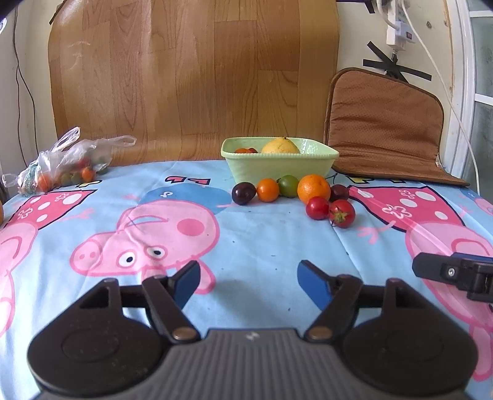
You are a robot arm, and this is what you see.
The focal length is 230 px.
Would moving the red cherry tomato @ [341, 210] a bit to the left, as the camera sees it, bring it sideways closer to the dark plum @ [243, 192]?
Yes
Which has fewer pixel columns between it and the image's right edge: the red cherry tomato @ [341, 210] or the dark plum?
The red cherry tomato
